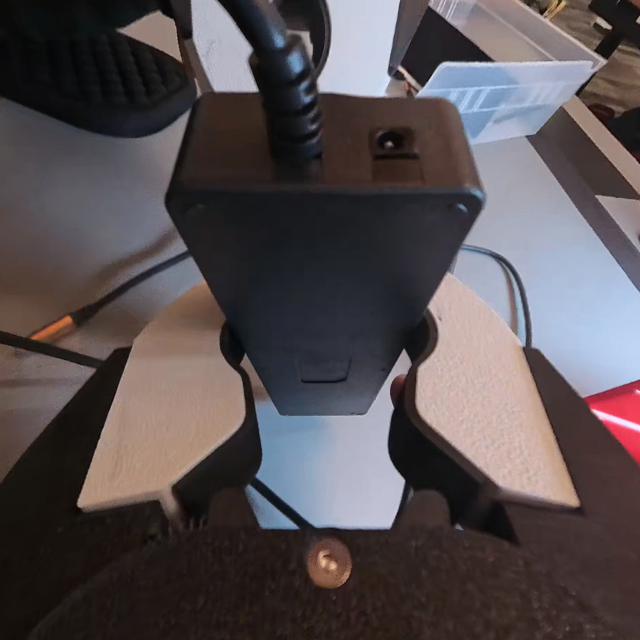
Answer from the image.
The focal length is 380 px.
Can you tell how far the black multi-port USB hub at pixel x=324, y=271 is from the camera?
67 millimeters.
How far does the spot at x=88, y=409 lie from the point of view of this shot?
78 millimeters.
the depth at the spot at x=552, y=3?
3150 millimeters.
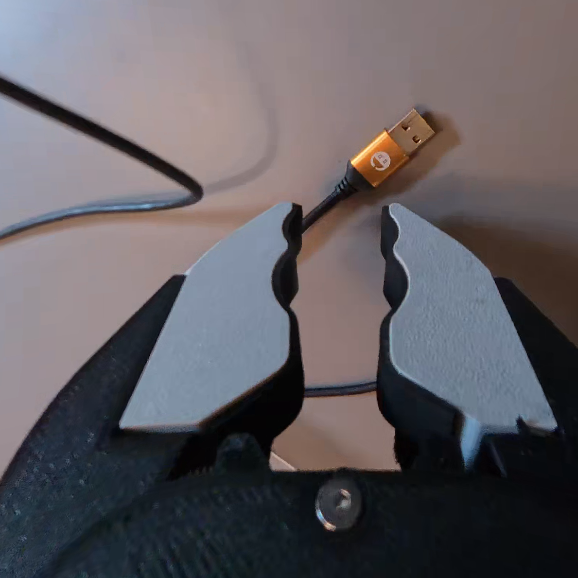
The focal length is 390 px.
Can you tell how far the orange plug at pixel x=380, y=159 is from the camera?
135 millimeters.
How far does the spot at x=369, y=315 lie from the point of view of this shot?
180 millimeters.
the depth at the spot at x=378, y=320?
180 millimeters.
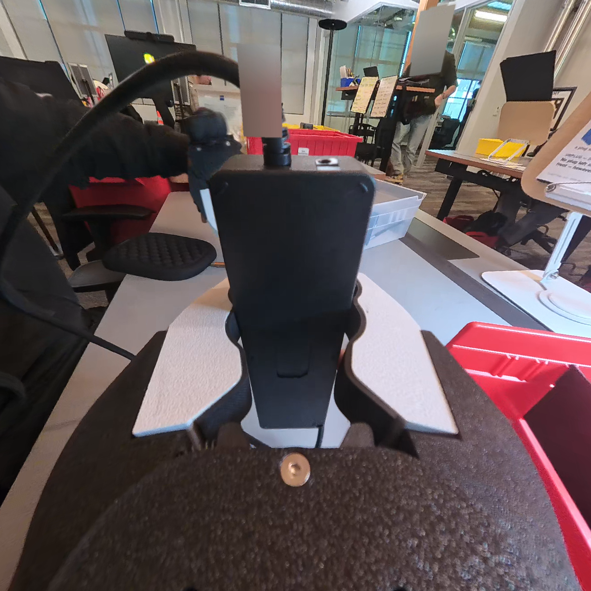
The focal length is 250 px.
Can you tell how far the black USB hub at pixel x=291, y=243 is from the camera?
77 millimeters.
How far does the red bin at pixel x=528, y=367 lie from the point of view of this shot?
212 millimeters.
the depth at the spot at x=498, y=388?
230 millimeters.
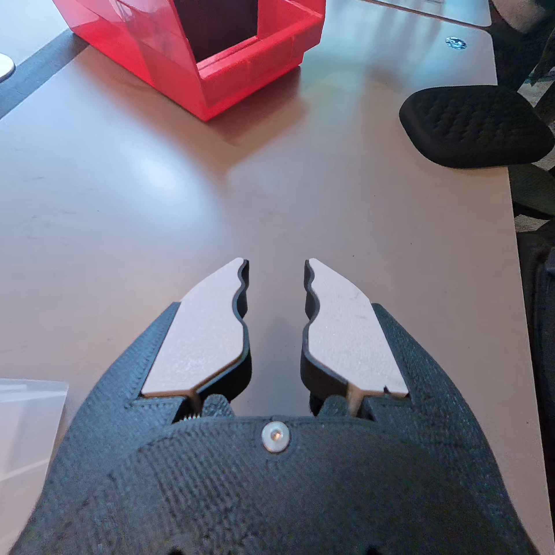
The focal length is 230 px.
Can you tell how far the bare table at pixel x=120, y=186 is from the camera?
230 millimeters.
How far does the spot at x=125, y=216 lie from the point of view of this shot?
217 millimeters.
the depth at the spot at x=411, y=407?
59 millimeters.
